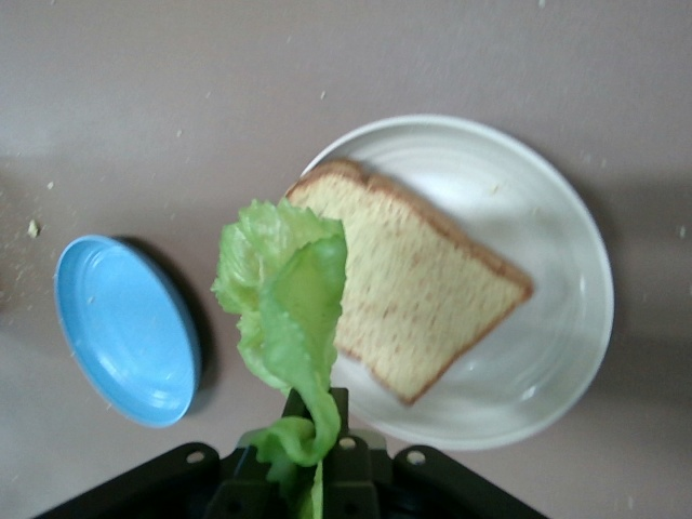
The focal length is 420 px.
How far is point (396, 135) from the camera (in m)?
0.227
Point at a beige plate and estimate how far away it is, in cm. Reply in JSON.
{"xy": [562, 324], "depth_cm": 22.3}
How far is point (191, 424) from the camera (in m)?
0.431
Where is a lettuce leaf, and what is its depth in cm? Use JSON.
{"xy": [283, 296], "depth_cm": 13.1}
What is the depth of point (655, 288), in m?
0.206
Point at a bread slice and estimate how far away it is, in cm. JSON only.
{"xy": [416, 292], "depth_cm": 24.0}
